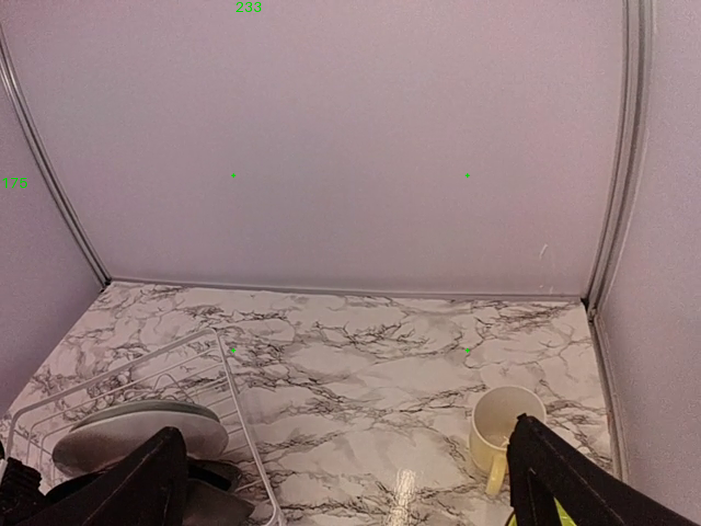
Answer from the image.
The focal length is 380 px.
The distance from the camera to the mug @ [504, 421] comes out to 38.9cm.
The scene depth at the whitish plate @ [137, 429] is 29.7cm.
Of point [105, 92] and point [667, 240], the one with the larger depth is point [105, 92].
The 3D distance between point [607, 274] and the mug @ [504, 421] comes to 32.8cm.
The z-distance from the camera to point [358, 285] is 70.5cm.
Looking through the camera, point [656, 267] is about 36.0cm away.
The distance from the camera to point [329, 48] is 46.5cm.
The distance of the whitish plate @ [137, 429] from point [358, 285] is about 47.9cm.
